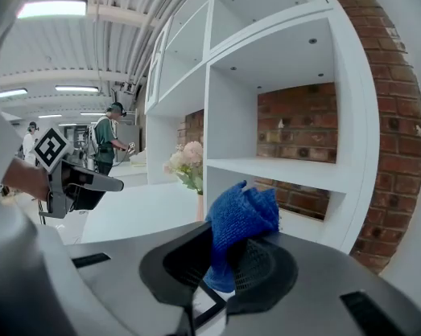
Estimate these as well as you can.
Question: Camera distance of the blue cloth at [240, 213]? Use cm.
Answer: approximately 8.2 centimeters

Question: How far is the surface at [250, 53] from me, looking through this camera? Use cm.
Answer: approximately 19.0 centimeters

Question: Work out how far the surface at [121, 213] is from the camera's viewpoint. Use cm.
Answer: approximately 48.1 centimeters

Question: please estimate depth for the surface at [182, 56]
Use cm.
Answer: approximately 57.3 centimeters

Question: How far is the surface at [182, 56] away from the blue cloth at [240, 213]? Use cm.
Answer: approximately 87.1 centimeters

